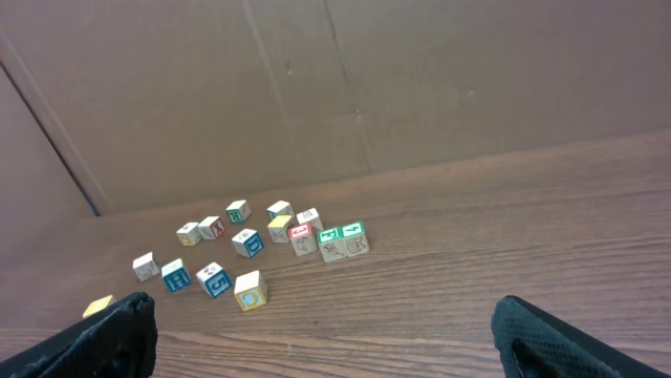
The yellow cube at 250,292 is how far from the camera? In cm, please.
Close to 39.3 centimetres.
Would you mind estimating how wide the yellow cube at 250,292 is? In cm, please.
Approximately 3.8 centimetres.
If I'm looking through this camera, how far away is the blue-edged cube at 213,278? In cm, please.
About 44.0 centimetres.
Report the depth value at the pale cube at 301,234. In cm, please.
Maybe 46.5 centimetres.
